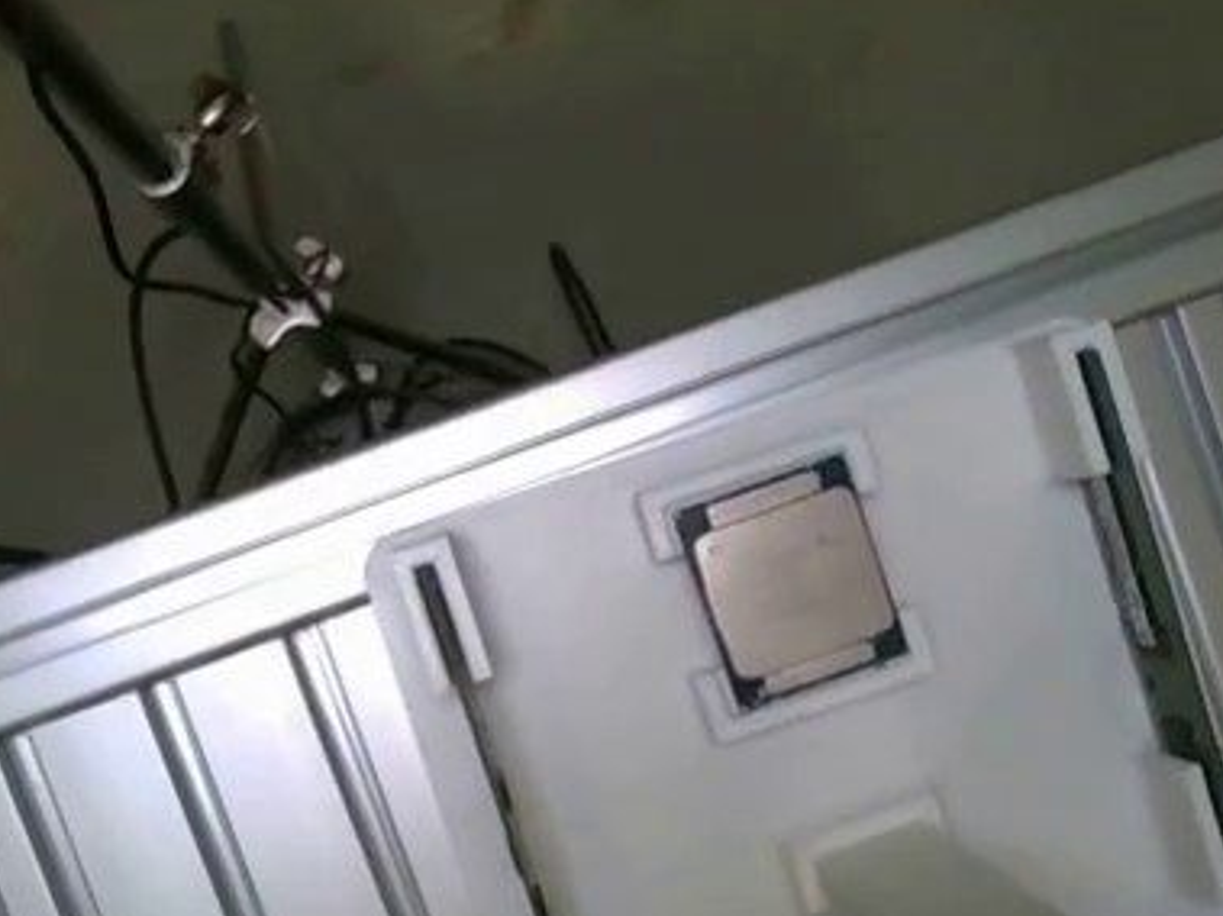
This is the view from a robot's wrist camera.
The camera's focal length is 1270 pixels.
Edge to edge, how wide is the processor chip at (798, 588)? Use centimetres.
4.4 cm, roughly.

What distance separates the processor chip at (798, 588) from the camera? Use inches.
About 12.1 in.

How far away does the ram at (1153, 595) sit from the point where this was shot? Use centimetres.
Maybe 30.5 cm.

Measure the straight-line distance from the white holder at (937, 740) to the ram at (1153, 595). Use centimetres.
About 6.2 cm.

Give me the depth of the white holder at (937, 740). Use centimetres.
The depth is 32.2 cm.

